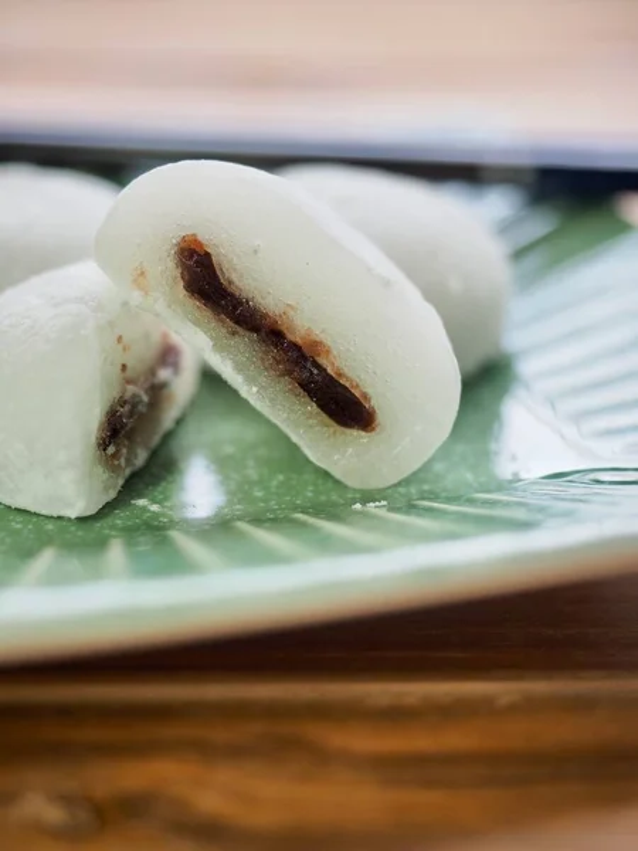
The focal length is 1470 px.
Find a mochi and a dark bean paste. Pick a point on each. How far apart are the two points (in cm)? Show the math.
Mochi: pixel (427, 248), depth ≈ 21.6 cm
Dark bean paste: pixel (271, 338), depth ≈ 17.9 cm
Offset in the image plane ≈ 2.7 cm
Depth offset = 21.6 - 17.9 = 3.7 cm
Distance = √(offset in the image plane² + depth offset²) = √(2.7² + 3.7²) = 4.6 cm
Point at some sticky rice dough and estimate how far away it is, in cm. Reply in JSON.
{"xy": [289, 312], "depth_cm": 17.7}
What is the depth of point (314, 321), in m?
0.176
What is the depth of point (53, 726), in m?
0.155
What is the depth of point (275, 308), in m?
0.177
